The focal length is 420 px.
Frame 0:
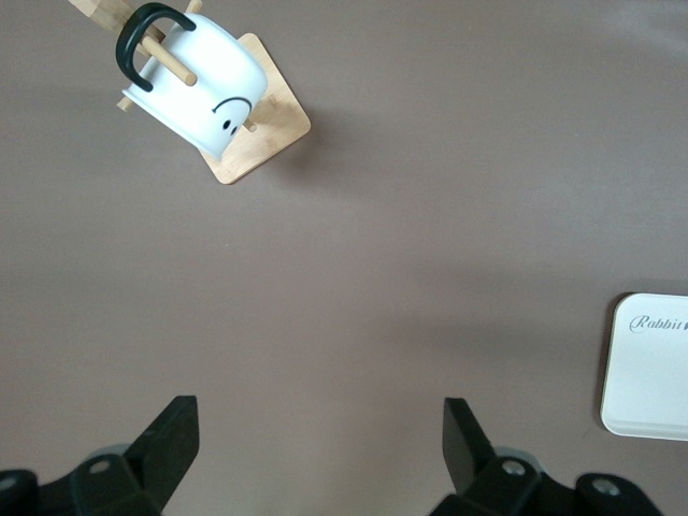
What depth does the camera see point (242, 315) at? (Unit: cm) 64.7
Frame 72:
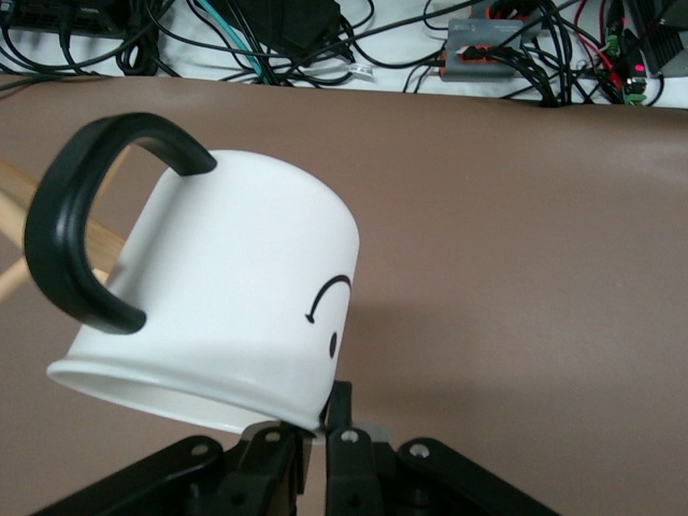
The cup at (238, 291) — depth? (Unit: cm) 12.6
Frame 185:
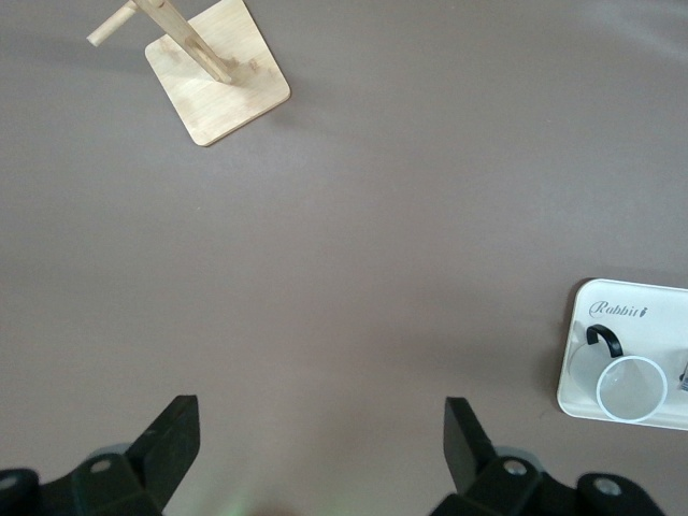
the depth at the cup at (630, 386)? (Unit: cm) 59.6
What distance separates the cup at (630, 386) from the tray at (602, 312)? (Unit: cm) 11.1
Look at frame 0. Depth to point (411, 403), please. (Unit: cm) 64.9
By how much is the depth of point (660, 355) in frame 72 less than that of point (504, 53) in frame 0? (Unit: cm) 11.8
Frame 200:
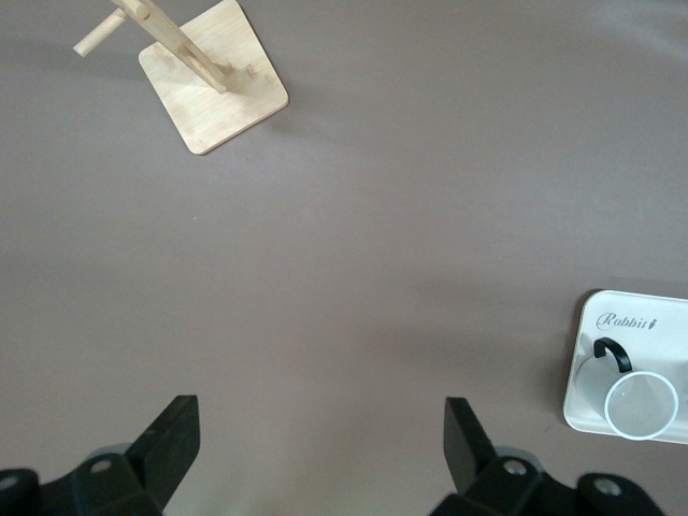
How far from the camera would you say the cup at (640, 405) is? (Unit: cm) 57.7
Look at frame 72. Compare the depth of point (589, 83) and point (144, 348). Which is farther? point (589, 83)
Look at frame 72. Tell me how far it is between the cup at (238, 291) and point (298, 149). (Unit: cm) 39.8
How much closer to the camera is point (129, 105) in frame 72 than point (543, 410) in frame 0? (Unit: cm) 14.4
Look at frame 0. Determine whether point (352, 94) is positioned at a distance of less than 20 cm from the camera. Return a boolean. False
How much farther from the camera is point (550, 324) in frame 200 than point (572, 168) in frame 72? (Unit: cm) 10.5
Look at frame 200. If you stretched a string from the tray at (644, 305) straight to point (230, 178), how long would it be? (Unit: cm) 63.8
